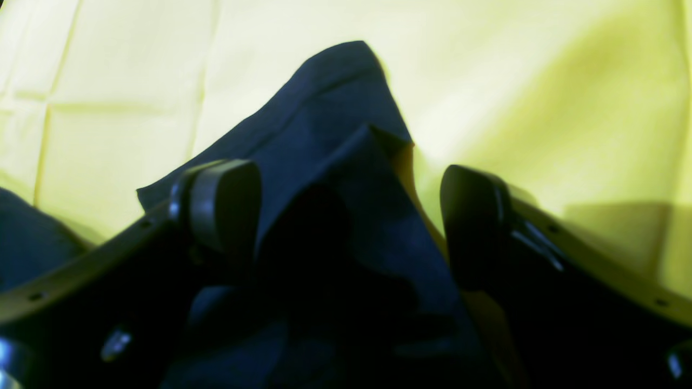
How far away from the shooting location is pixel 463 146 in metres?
0.134

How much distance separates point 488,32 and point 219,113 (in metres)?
0.169

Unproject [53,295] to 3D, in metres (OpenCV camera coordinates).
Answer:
(-0.046, 0.016, 0.045)

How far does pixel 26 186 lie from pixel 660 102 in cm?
51.1

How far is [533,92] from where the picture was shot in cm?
12.5

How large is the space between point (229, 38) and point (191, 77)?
4.3cm

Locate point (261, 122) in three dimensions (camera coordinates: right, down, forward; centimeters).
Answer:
(-4.3, -3.6, 14.9)

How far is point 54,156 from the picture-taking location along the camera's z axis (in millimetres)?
300

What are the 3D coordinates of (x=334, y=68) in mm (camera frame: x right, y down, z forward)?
(-6, -61, 144)

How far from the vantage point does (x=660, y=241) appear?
10.3cm

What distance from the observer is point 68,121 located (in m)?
0.295

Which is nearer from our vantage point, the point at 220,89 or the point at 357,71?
the point at 357,71

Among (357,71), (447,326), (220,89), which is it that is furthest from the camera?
(220,89)

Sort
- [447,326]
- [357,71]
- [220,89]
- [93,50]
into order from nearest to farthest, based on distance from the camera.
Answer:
1. [447,326]
2. [357,71]
3. [220,89]
4. [93,50]

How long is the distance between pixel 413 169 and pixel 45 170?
1.274 feet

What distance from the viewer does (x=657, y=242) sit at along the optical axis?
103 mm

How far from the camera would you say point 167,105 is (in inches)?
9.05

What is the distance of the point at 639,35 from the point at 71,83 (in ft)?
1.448

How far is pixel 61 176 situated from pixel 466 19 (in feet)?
1.233

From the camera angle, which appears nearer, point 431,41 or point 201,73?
point 431,41

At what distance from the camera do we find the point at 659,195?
10.4 centimetres

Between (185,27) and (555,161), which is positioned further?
(185,27)

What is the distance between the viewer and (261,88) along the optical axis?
0.191 meters
